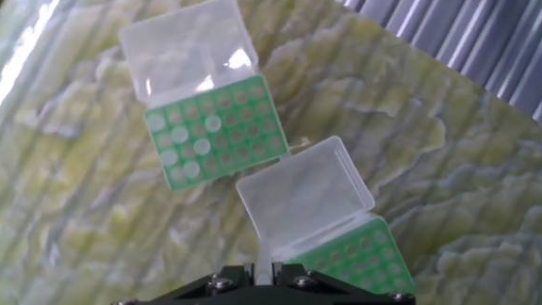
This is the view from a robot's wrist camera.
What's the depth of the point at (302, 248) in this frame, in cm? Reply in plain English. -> From the viewpoint of this photo, the point at (302, 248) is 44.1 cm away.
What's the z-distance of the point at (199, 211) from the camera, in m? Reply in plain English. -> The point at (199, 211) sits 0.554 m from the camera.
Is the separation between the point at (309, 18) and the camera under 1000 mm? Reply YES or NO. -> YES
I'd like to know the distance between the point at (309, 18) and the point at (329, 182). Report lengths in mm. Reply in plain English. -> The actual distance between the point at (309, 18) and the point at (329, 182) is close to 215 mm.
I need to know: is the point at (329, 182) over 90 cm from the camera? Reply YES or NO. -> NO
